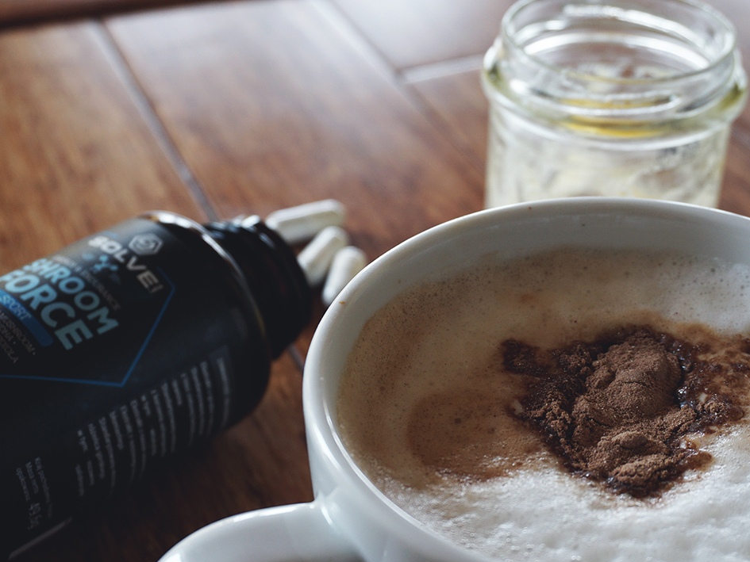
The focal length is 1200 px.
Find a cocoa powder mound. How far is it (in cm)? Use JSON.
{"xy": [632, 401], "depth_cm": 21.1}
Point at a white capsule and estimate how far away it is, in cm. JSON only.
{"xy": [305, 219], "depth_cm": 30.2}
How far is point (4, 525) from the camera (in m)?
0.216
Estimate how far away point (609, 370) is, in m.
0.217
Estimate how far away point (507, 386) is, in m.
0.214
